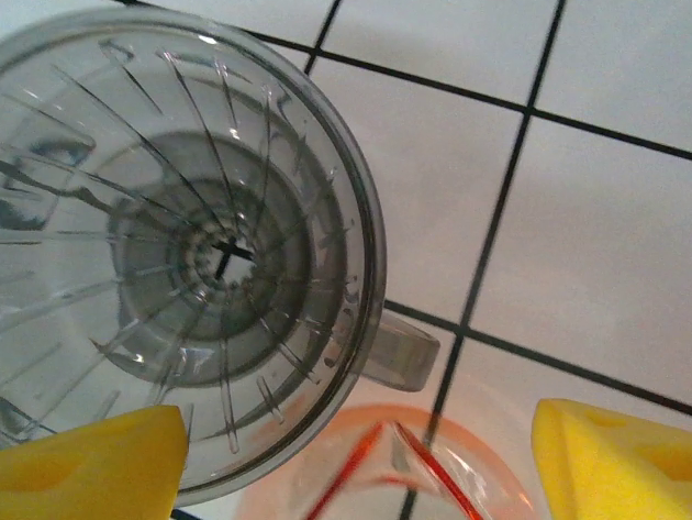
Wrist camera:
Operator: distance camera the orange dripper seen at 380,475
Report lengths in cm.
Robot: I'd say 16 centimeters.
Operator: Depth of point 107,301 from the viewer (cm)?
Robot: I'd say 16 centimeters.
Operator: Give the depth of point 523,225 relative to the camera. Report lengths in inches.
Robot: I'd estimate 7 inches.
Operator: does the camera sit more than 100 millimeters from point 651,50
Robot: Yes
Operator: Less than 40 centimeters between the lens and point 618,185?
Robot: Yes
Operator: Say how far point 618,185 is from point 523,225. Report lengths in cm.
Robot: Best guess: 4 centimeters.
